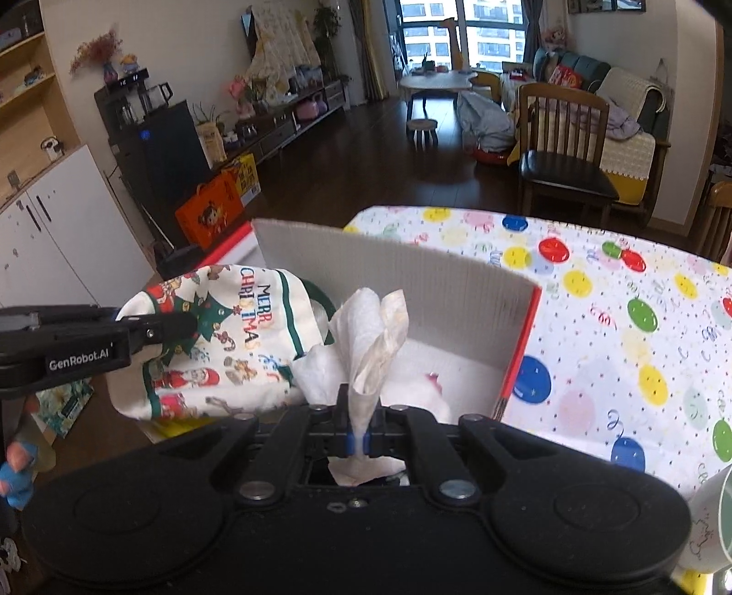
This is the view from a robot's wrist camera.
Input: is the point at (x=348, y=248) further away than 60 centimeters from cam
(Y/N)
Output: N
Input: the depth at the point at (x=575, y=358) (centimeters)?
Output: about 28.1 centimeters
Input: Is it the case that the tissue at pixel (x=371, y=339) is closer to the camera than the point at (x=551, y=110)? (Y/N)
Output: Y
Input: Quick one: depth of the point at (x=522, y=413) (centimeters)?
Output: about 25.8 centimeters
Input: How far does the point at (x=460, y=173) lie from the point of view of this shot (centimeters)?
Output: about 213.1 centimeters
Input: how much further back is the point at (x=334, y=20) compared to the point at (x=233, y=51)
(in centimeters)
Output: about 75.9 centimeters
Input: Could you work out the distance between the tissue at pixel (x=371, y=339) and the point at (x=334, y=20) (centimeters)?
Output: about 455.8 centimeters
